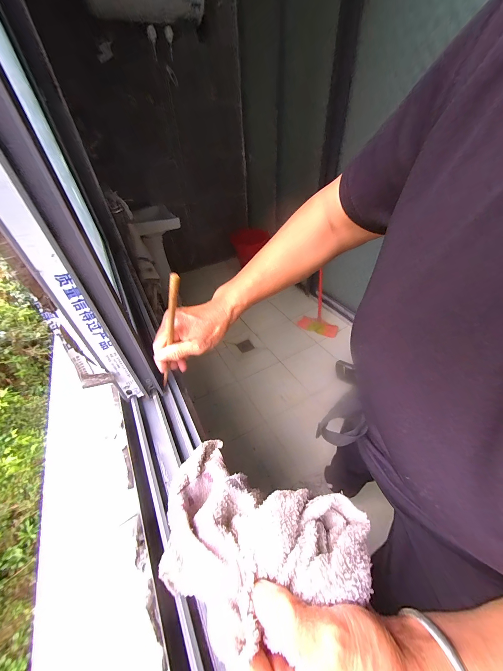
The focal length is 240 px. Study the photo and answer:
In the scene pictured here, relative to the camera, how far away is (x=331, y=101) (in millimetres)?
1262

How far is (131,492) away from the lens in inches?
11.27

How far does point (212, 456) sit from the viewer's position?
29.3 centimetres

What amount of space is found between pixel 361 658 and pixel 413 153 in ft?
1.12

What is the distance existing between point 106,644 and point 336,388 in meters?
1.24

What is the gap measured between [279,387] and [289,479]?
18.69 inches

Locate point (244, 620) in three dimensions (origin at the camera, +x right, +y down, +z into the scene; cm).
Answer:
(-0.4, 18.3, 15.2)

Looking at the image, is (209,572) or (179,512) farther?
(179,512)

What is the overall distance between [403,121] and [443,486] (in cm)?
27.2

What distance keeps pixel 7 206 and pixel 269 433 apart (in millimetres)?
1201

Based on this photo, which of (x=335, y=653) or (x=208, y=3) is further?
(x=208, y=3)

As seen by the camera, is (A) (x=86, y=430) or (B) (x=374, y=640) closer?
(B) (x=374, y=640)

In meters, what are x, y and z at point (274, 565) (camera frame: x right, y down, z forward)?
(0.017, 0.170, 0.176)

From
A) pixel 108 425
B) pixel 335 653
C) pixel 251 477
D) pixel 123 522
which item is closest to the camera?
pixel 335 653

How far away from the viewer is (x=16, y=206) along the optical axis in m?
0.19

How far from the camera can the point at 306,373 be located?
145.7cm

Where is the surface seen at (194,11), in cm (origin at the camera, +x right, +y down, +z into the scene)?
(-36.9, -209.6, 153.9)

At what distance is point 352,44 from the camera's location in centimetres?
111.5

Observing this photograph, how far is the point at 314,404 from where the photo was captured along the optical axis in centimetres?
126.7

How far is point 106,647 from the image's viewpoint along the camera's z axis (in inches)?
8.27

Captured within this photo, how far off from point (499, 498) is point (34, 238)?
1.255ft

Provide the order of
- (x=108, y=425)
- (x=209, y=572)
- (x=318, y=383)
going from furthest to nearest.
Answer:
(x=318, y=383)
(x=108, y=425)
(x=209, y=572)

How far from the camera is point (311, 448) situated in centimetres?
111.0
